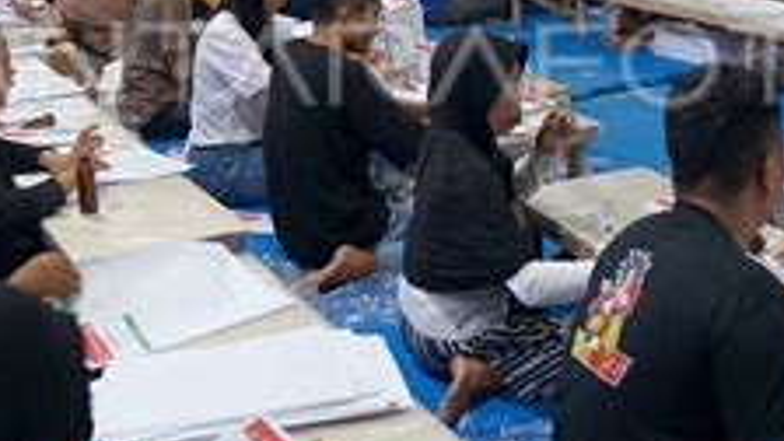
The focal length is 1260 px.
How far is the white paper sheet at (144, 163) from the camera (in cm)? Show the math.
Endpoints: (99, 176), (188, 166)
Actual span ≈ 26.3 cm
Apparent span = √((188 - 99)² + (176 - 166)²) = 90 px
Depth = focal length × actual span / apparent span = 1260 × 26.3 / 90 = 368.2 cm
